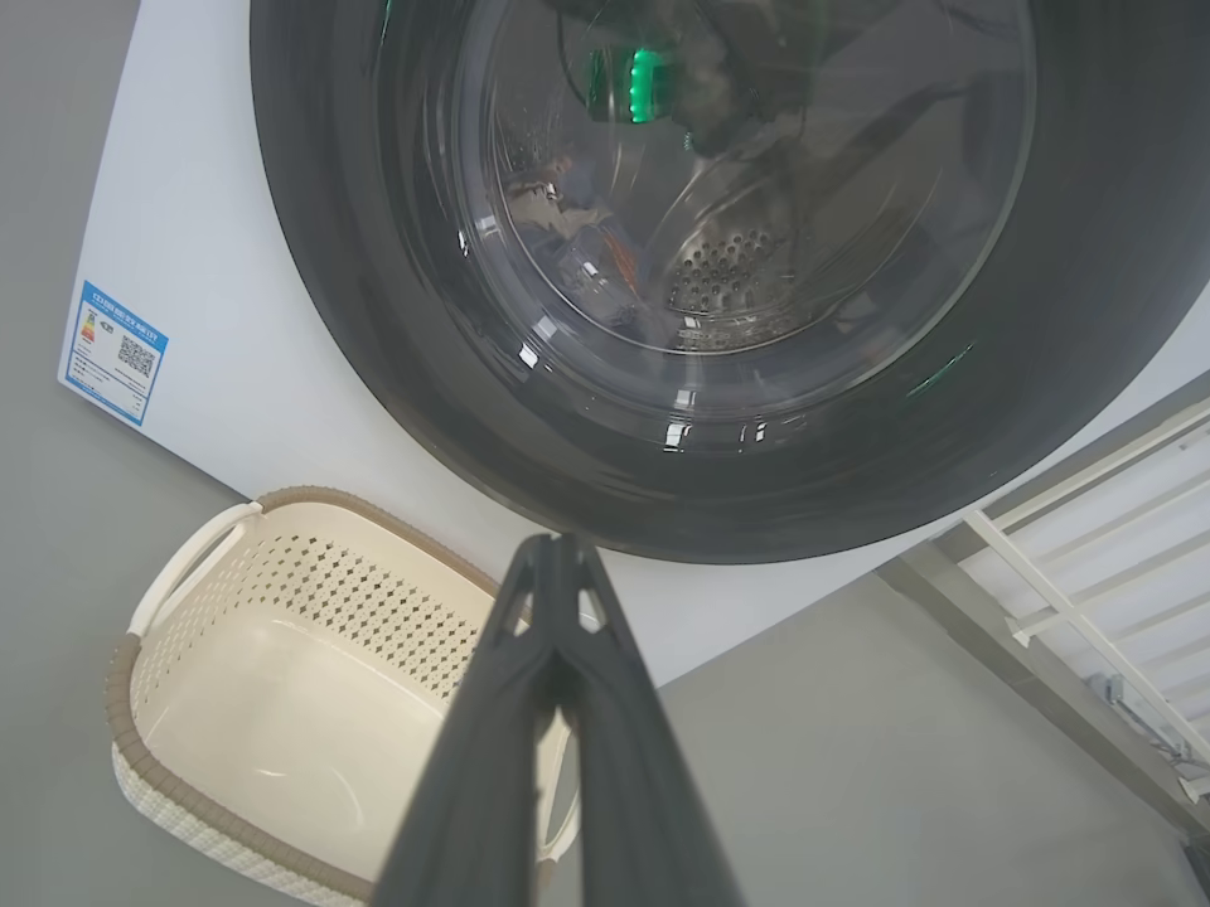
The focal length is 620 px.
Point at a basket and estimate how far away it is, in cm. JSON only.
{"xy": [301, 638], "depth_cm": 52.3}
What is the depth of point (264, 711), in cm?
47.3
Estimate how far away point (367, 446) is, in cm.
47.9
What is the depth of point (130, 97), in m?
0.346
